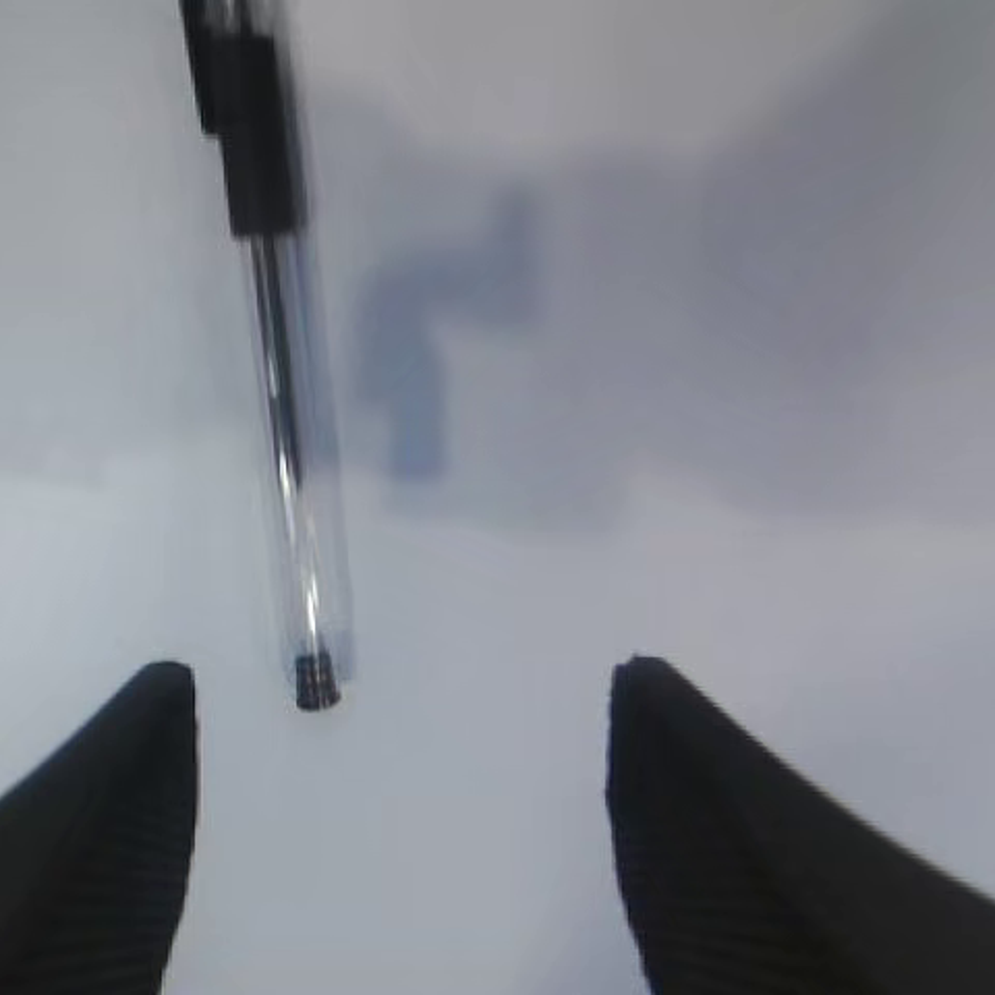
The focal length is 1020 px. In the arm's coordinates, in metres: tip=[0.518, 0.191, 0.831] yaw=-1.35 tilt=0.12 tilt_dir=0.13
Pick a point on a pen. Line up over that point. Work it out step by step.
Pen: at (241, 83)
Spot straight below the gripper: (394, 561)
Error right in the picture ≈ -0.023 m
Error up in the picture ≈ 0.078 m
Picture right, in the arm's axes = (cos(yaw), sin(yaw)) = (cos(-1.35), sin(-1.35)) = (0.219, -0.976)
Picture up, in the arm's axes = (-sin(yaw), cos(yaw)) = (0.976, 0.219)
Move = error right × picture right + error up × picture up = -0.023 × (0.219, -0.976) + 0.078 × (0.976, 0.219) = (0.071, 0.040) m
New position = tip + move = (0.518, 0.191) + (0.071, 0.040) = (0.589, 0.231) m
Distance to move = √(0.071² + 0.040²) = 0.081 m
Lined up before the move (within 0.02 m)? 0.081 ≥ 0.02, so no
